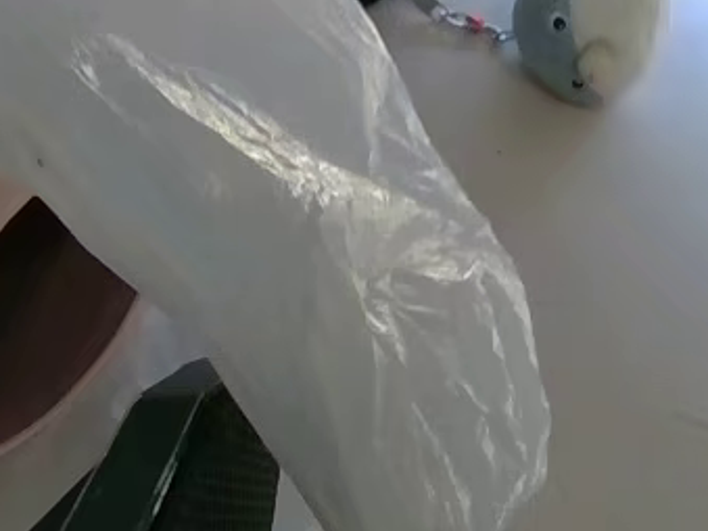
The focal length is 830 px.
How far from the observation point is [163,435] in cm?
7.3

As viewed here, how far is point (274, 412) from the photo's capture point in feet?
0.262

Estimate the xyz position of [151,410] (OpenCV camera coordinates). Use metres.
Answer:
(-0.018, 0.013, 0.077)

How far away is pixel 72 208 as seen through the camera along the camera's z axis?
87 mm

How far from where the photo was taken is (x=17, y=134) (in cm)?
8.9

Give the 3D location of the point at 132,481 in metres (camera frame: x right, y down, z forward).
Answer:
(-0.018, 0.018, 0.069)

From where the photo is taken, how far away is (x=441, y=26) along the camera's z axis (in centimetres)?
39.2

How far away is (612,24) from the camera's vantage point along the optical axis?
0.348 meters

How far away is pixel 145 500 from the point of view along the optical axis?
6.7cm

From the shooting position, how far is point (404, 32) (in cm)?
38.1

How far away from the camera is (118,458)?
2.83 inches
